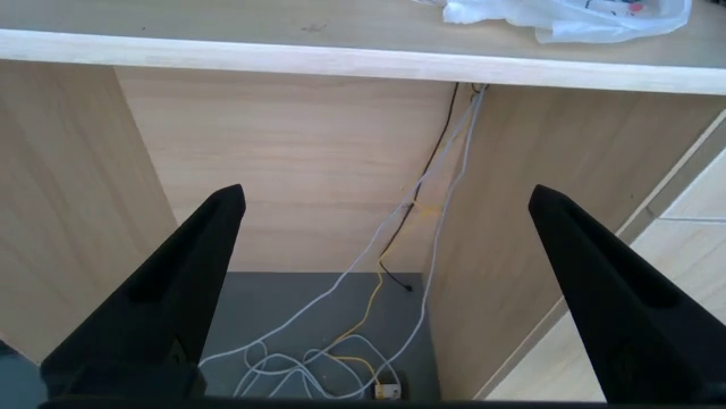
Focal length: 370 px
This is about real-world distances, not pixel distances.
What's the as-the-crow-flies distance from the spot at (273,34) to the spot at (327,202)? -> 70.1 centimeters or so.
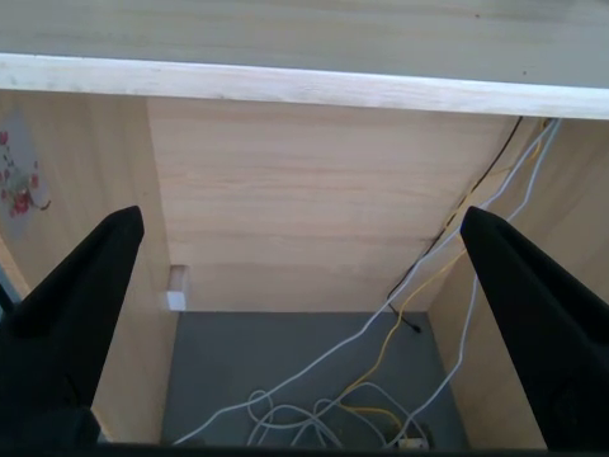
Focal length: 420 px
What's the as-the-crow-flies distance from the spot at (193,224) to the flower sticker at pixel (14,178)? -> 57.8 centimeters or so.
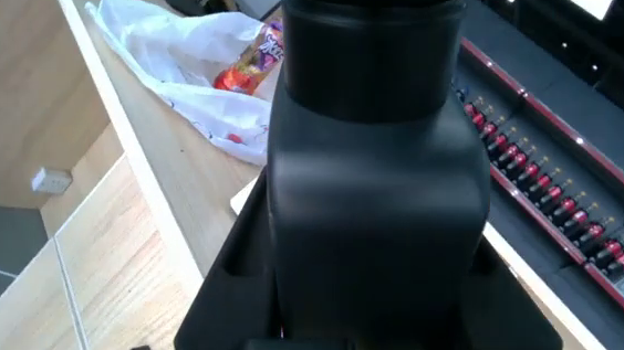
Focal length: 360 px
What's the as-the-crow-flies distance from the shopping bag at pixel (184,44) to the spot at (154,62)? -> 7.4 centimeters or so.
